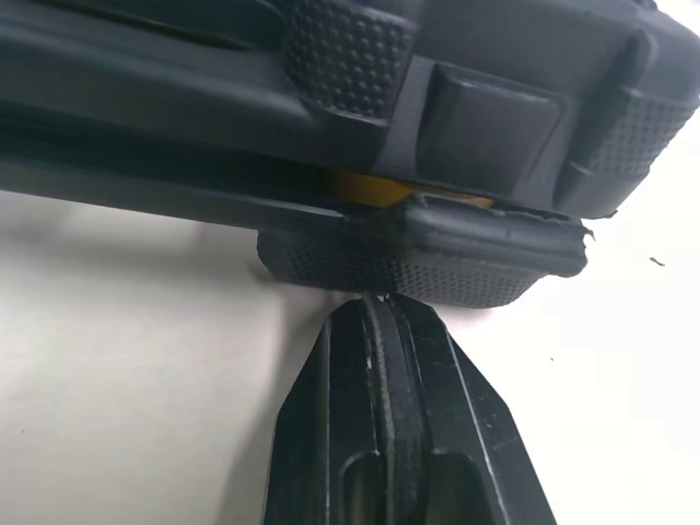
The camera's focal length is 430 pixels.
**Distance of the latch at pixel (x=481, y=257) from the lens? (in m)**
0.067 m.

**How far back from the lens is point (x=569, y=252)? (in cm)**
6.9 cm.

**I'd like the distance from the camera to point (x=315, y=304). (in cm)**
9.9 cm.

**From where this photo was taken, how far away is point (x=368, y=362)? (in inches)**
2.5 in.

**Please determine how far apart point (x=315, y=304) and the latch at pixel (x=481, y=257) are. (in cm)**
4.4 cm.

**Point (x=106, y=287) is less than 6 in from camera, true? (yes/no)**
Yes.

